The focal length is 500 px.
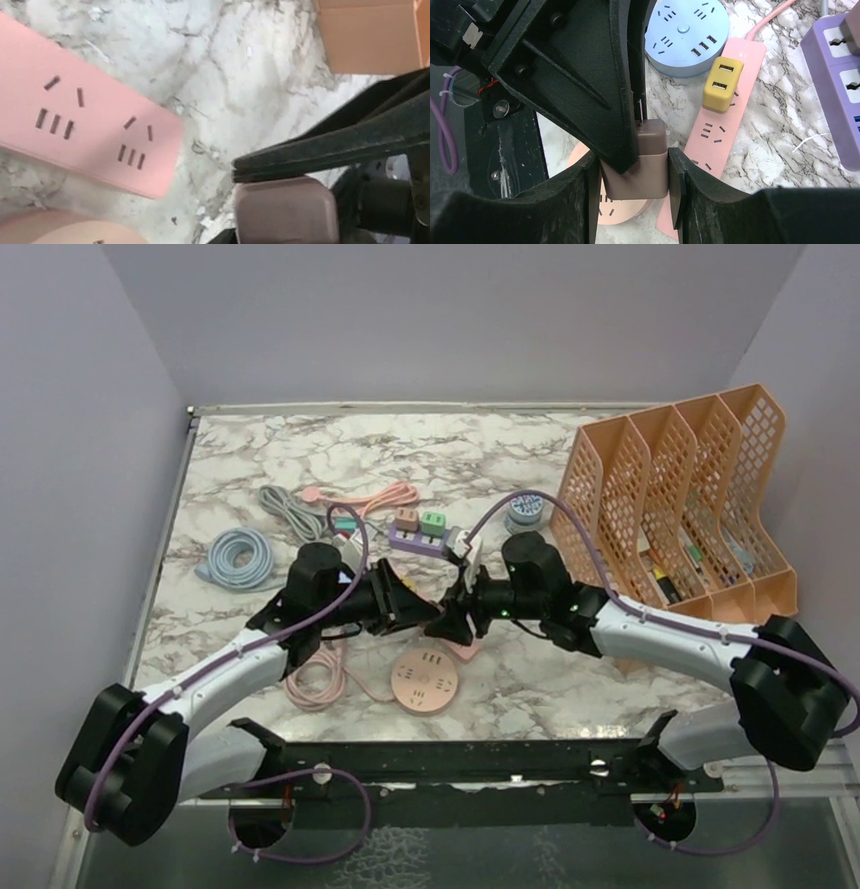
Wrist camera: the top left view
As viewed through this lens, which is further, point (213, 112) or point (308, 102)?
point (308, 102)

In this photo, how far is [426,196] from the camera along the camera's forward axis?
0.593 feet

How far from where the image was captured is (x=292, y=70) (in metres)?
0.412

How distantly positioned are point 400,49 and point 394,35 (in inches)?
0.55

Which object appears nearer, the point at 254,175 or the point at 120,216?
the point at 254,175

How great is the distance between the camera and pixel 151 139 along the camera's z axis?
0.821ft

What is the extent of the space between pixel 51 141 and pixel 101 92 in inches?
1.23

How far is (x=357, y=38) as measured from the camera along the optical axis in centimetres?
42.9

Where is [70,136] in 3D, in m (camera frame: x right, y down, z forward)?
(-0.056, 0.006, 0.215)

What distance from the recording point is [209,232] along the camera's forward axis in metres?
0.333

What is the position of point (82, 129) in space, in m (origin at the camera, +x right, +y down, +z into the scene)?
(-0.053, 0.004, 0.220)

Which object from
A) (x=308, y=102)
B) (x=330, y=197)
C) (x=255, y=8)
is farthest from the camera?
(x=308, y=102)

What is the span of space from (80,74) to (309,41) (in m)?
0.260

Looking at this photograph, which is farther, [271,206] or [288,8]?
[288,8]

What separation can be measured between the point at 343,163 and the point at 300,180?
0.050ft

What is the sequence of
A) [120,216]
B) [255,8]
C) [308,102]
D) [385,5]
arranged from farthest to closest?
[308,102] > [385,5] > [255,8] > [120,216]

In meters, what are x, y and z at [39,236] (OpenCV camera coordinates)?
(-0.067, 0.045, 0.206)

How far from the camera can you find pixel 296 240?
0.125m

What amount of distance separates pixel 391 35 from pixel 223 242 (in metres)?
0.331

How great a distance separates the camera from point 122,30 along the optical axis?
10.67 inches

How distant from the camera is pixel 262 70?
0.376 metres

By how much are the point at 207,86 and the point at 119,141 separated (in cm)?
10.4

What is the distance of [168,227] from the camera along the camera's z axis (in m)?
0.303
